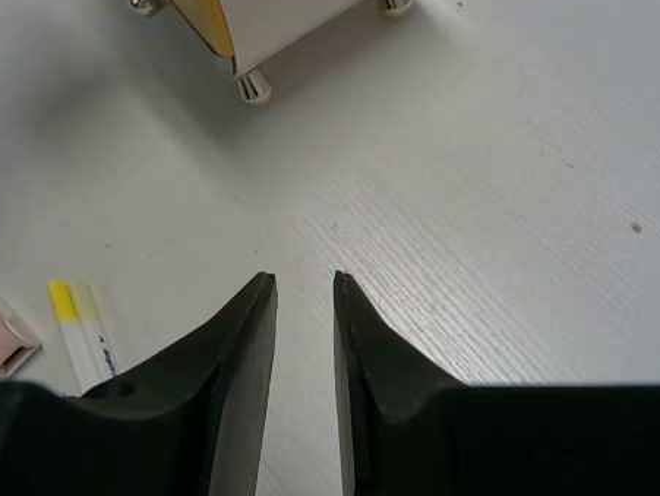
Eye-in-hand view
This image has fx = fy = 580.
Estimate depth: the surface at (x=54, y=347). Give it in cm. Approx. 36.2 centimetres.
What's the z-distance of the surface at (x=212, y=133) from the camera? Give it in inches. Approx. 16.0 inches.
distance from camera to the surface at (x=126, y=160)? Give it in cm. Approx. 40.6 centimetres.
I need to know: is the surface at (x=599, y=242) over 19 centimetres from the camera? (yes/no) Yes.
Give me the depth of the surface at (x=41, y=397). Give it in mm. Approx. 35 millimetres.
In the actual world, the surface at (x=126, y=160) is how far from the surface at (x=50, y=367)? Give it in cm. Approx. 14.9 centimetres.
